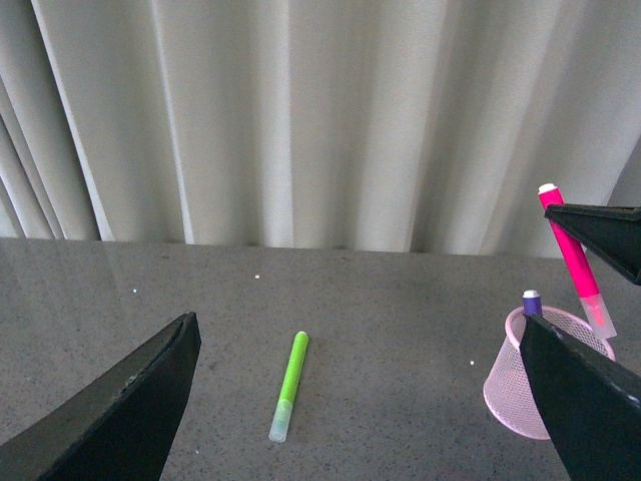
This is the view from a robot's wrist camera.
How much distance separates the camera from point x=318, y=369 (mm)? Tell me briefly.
The distance from the camera to point x=318, y=369 is 441 millimeters.
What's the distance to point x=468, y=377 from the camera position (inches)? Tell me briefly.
Point x=468, y=377 appears at a camera distance of 17.4 inches.
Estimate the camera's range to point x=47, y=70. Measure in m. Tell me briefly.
Measured from the camera, point x=47, y=70 is 0.507 meters away.
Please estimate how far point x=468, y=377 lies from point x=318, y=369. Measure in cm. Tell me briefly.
The real-world distance between point x=468, y=377 and point x=318, y=369 is approximately 16.6 centimeters.
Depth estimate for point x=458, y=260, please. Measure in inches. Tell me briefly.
Looking through the camera, point x=458, y=260 is about 25.5 inches away.
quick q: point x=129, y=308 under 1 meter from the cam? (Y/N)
Y
